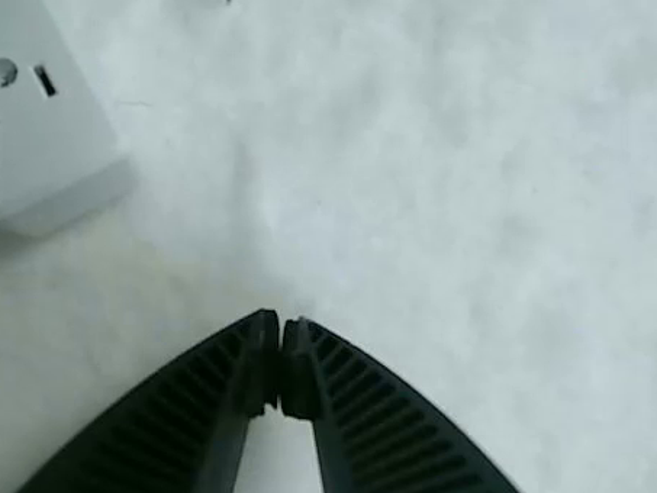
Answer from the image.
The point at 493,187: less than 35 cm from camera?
yep
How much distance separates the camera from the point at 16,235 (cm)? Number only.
14
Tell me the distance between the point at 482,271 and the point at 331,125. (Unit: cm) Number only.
5
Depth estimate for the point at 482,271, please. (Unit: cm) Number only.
14
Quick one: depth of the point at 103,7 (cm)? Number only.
14
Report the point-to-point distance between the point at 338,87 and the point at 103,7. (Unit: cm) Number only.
6
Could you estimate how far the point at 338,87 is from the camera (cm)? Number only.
15
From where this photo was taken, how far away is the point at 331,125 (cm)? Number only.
15
